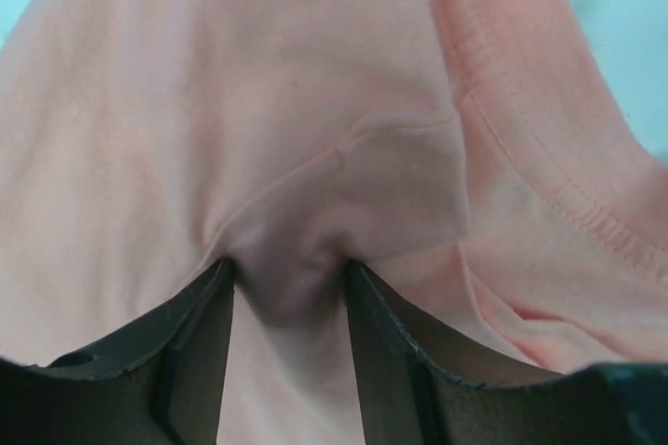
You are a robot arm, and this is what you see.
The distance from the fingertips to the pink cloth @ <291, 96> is 54 millimetres.
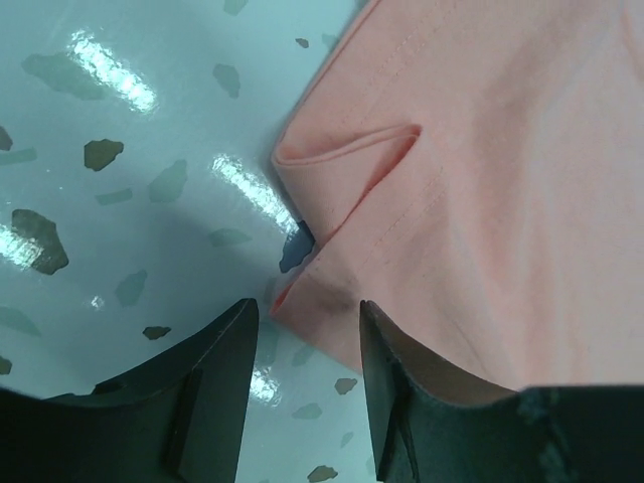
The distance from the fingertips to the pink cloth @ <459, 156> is 99 millimetres.
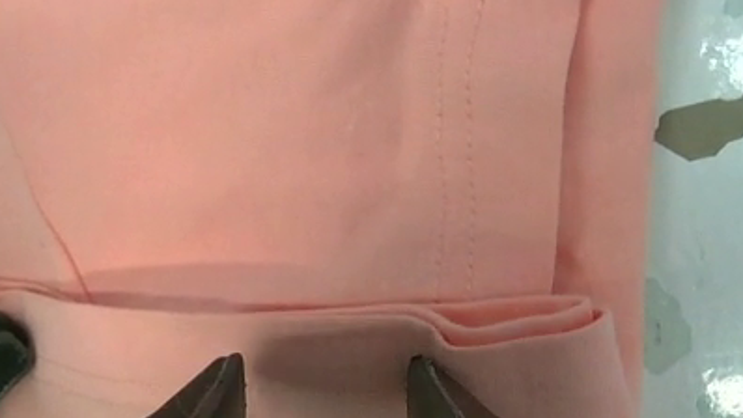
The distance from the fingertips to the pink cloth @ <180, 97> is 71 millimetres.
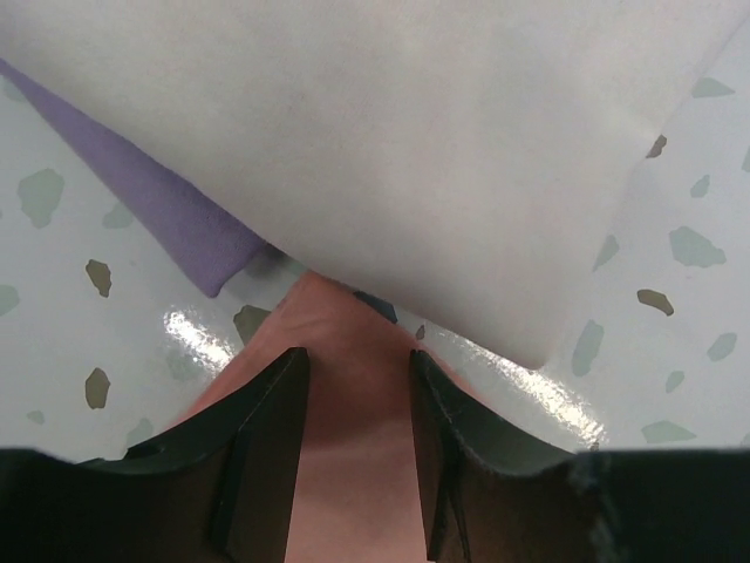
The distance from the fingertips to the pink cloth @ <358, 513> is 57 millimetres.
